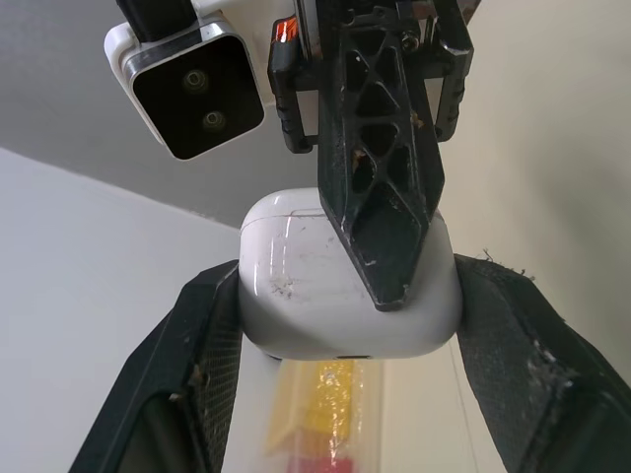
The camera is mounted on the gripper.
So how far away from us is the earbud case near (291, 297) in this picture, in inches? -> Around 3.3 in.
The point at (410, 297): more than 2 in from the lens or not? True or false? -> True.
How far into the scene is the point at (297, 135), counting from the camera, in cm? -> Around 13.1 cm.
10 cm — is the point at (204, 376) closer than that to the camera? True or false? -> True.
